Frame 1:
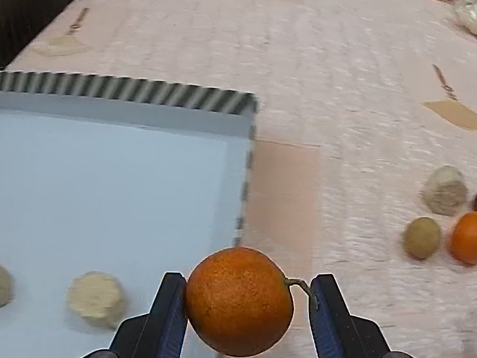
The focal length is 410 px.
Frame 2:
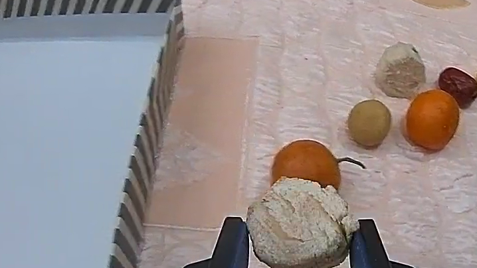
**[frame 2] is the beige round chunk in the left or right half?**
Right.

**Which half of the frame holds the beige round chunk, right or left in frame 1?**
Left.

